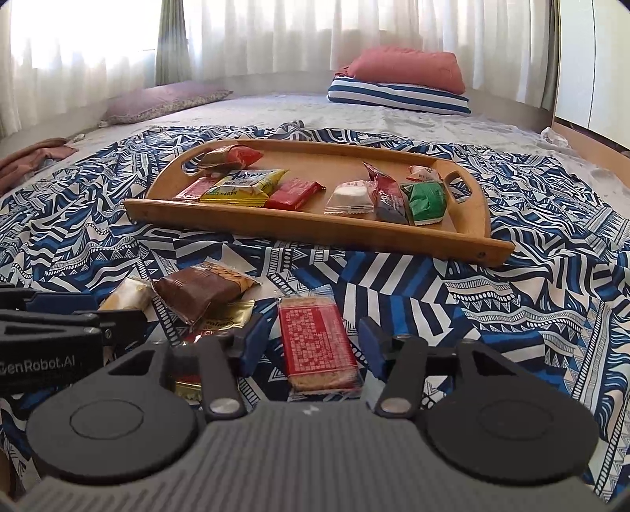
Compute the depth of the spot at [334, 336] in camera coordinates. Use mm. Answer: 140
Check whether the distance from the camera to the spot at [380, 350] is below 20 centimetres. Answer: yep
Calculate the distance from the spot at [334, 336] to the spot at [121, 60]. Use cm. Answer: 177.1
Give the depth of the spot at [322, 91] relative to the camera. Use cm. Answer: 149.4
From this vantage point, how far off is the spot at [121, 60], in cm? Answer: 108.6
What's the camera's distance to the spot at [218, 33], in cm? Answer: 136.2
